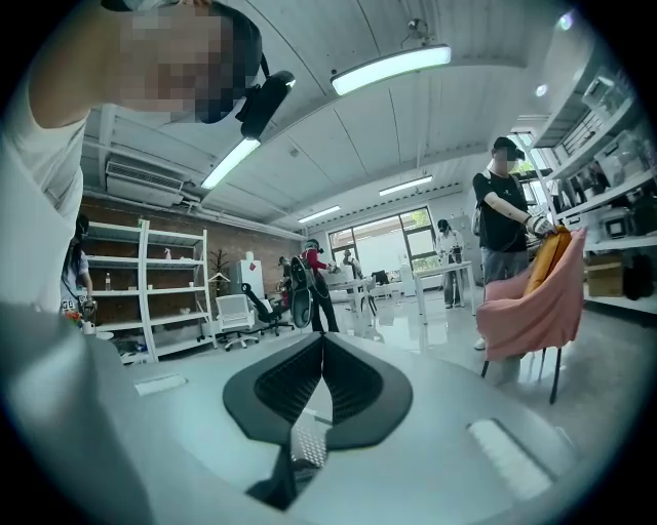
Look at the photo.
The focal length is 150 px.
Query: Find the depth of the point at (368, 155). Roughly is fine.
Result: About 2.4 m
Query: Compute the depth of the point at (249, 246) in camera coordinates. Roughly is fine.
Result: About 3.9 m
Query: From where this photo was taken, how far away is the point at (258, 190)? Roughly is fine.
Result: About 2.9 m
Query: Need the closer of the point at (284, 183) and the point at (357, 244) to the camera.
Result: The point at (284, 183)
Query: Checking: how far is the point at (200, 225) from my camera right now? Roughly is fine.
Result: About 2.8 m
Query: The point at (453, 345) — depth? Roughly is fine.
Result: About 1.2 m
